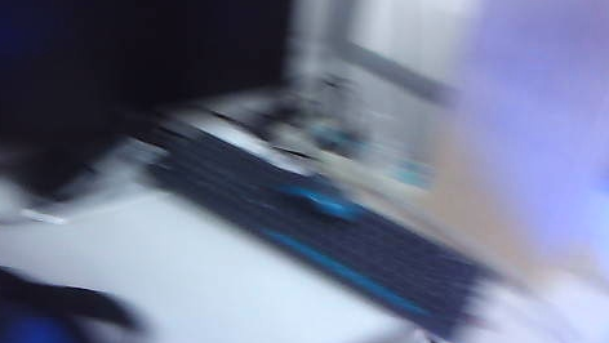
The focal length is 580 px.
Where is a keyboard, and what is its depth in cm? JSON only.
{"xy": [416, 276], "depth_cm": 65.3}
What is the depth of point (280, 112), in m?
1.03
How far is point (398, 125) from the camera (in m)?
1.00
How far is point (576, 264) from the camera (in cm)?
81.3
